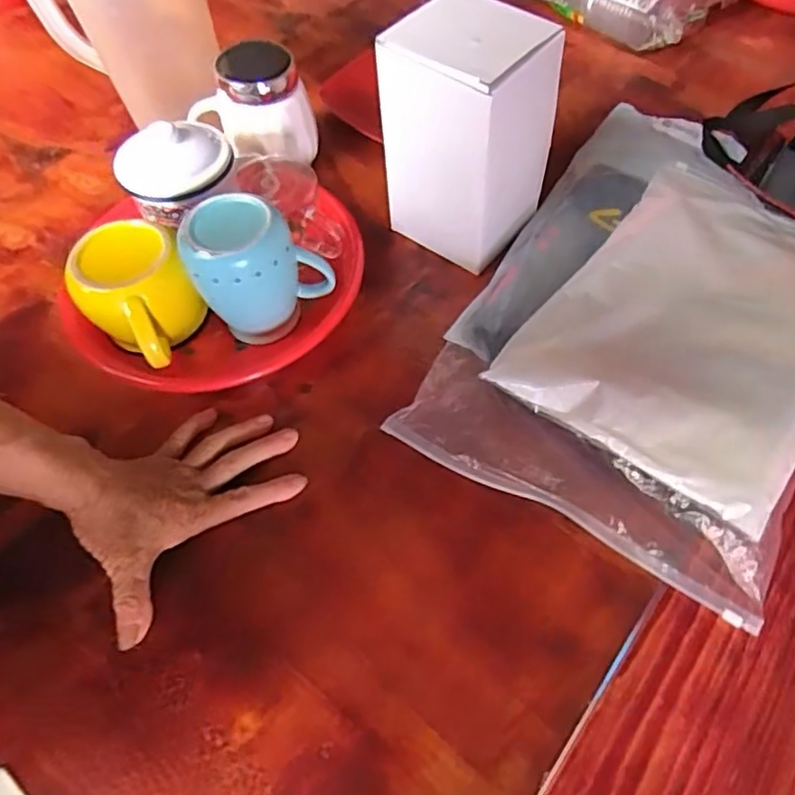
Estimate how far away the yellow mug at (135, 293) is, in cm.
51.8
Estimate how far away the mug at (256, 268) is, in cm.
52.1
